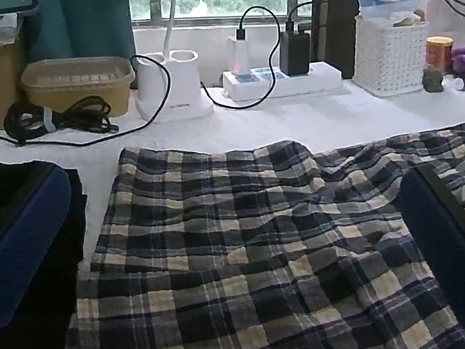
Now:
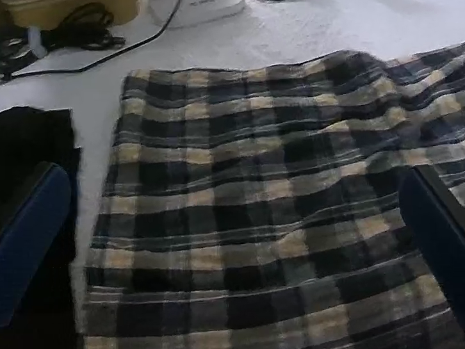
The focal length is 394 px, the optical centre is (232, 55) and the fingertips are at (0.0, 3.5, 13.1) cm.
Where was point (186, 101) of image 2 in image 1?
[166, 170]
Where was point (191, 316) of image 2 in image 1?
[148, 283]
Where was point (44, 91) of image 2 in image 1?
[54, 156]
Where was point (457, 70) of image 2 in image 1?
[366, 152]
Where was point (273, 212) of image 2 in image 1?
[225, 238]
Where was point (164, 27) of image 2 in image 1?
[149, 122]
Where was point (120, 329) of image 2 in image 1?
[100, 293]
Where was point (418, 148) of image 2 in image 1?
[332, 203]
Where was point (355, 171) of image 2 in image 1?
[284, 214]
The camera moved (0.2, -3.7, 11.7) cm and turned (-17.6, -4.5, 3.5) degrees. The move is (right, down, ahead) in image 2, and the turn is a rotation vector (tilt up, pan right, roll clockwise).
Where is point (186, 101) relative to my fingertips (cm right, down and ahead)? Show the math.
In image 1: (166, 170)
Lens distortion: too large to triangulate
Depth ≈ 29.0 cm
Right of the camera = (x - centre x) × depth / focal length = (186 - 232) × 29.0 / 394 = -3.4 cm
Down from the camera = (y - centre y) × depth / focal length = (101 - 55) × 29.0 / 394 = 3.4 cm
From the fingertips = (right, down, depth) - fingertips = (-3.4, 3.4, 29.0) - (0.0, 3.5, 13.1) = (-3.4, -0.1, 15.9) cm
Would closing now pinch that exact spot? no
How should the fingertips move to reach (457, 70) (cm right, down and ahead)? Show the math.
In image 1: (366, 152)
Lens distortion: too large to triangulate
Depth ≈ 27.0 cm
Right of the camera ≈ 17.5 cm
Down from the camera ≈ 1.1 cm
From the fingertips = (right, down, depth) - fingertips = (17.5, 1.1, 27.0) - (0.0, 3.5, 13.1) = (17.5, -2.4, 13.9) cm
Would closing now pinch that exact spot? no
